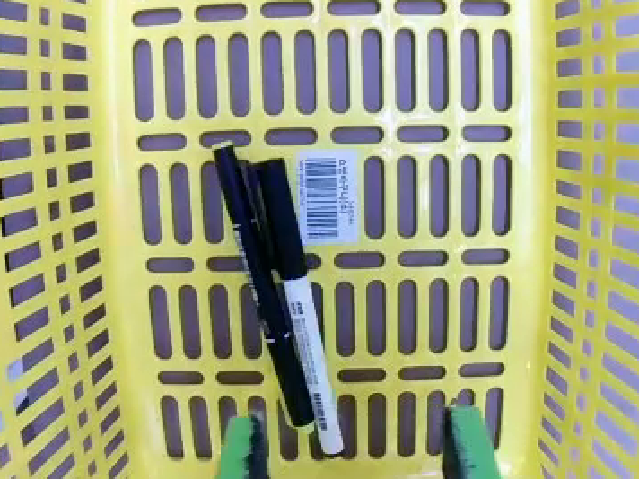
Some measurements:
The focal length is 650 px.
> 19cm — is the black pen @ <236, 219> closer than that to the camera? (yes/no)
no
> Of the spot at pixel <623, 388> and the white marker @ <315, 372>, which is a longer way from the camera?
I think the white marker @ <315, 372>.
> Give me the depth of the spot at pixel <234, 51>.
Roughly 26.2cm from the viewpoint.
